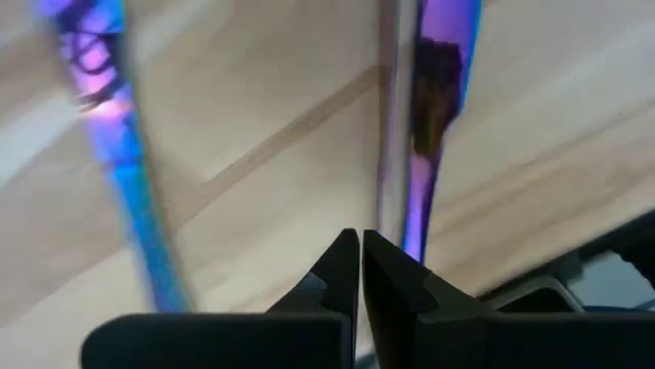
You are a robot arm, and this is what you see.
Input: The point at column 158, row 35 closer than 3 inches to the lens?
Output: no
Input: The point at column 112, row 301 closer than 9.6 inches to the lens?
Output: yes
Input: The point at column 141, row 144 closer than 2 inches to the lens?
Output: no
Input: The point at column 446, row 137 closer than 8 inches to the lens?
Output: yes
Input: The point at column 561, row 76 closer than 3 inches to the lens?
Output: no
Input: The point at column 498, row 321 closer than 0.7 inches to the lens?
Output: no
